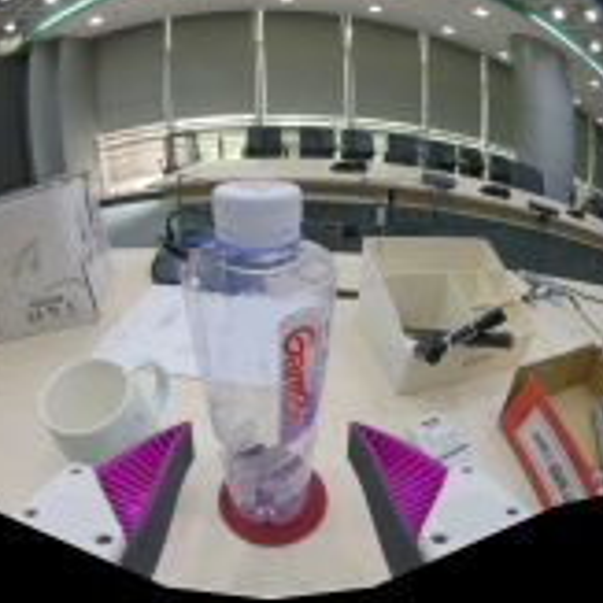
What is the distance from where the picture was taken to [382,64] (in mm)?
4009

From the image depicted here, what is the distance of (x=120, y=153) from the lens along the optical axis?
4.18m

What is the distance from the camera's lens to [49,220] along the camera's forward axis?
0.33m

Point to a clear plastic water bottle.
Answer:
[260,345]

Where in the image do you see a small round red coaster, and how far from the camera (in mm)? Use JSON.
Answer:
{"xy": [271, 534], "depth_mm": 202}

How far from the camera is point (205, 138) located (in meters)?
4.36

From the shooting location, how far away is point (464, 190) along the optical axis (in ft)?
5.23

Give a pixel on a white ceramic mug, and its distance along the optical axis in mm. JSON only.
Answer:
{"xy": [101, 408], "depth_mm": 236}

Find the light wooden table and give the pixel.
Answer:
[5,449]

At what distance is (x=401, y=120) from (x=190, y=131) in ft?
11.12

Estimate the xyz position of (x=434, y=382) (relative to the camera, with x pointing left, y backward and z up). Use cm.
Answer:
(-15.6, -34.5, -9.3)

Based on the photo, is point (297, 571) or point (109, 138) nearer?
point (297, 571)

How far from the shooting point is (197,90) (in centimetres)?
391.8

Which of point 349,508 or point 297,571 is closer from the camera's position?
point 297,571

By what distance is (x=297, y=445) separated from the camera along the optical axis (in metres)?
0.15

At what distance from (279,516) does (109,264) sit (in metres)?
0.58

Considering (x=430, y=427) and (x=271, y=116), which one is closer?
(x=430, y=427)

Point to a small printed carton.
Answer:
(571, 438)

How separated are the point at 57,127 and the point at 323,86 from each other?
3.96 m

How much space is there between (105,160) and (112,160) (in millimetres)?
138

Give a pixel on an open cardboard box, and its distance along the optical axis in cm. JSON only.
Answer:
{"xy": [434, 294], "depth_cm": 40.7}

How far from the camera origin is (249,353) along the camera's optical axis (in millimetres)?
113

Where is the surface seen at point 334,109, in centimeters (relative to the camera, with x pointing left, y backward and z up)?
(-58.1, -438.6, 299.2)
